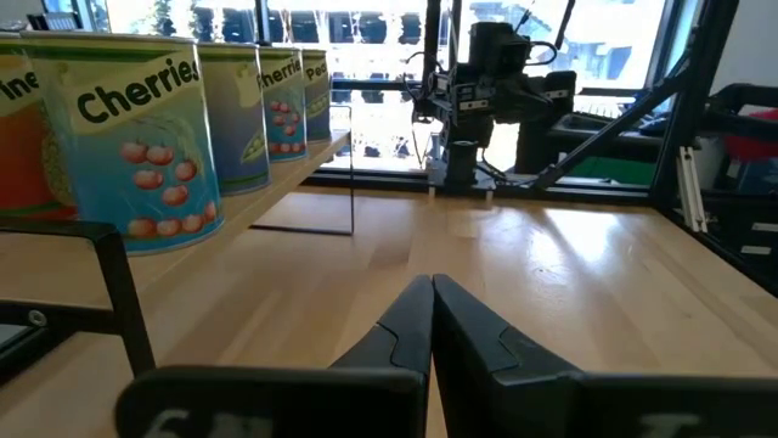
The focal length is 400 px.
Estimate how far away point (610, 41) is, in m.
3.069
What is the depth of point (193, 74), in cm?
18.8
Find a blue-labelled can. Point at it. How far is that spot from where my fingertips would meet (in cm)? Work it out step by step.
Where the fingertips would meet: at (428, 292), depth ~ 11.0 cm
Blue-labelled can: at (282, 77), depth ~ 34.1 cm
Forward = object depth - fingertip depth = 34.1 - 11.0 = 23.1 cm
Right of the fingertips ~ -10.5 cm
Down from the fingertips ~ -14.6 cm
Total distance = sqrt(forward**2 + right**2 + down**2) = sqrt(23.1**2 + (-10.5)**2 + (-14.6)**2) = 29.3 cm
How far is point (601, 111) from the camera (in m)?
1.139
